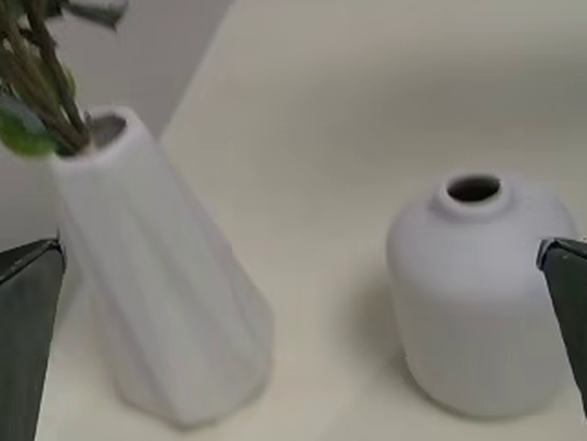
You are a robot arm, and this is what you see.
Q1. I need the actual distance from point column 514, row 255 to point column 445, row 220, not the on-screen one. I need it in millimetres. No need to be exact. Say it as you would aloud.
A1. twenty-six millimetres

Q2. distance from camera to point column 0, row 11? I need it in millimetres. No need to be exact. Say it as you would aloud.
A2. two hundred forty millimetres

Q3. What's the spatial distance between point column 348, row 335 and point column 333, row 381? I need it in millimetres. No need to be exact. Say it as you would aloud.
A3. twenty-seven millimetres

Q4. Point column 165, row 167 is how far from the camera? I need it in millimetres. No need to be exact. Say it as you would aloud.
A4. two hundred eighty-one millimetres

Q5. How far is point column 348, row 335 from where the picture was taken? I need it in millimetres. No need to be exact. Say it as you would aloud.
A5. three hundred fifty-five millimetres

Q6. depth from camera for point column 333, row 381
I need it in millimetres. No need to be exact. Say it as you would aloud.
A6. three hundred thirty-seven millimetres

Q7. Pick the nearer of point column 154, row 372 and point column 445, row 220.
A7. point column 445, row 220

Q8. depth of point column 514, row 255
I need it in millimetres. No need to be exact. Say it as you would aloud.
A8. two hundred fifty-nine millimetres

